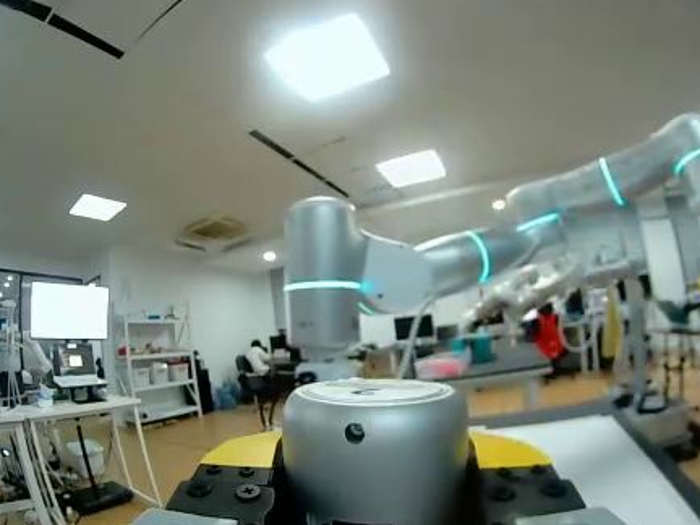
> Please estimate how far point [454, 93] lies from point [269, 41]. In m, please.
1.40 m.
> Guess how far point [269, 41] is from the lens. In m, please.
1.68 m.
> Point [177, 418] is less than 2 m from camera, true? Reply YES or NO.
NO.
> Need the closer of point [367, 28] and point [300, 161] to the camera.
Point [367, 28].
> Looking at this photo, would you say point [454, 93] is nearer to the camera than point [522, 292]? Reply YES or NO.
NO.
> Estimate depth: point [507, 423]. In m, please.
0.66 m.
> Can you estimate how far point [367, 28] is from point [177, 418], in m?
5.11 m.
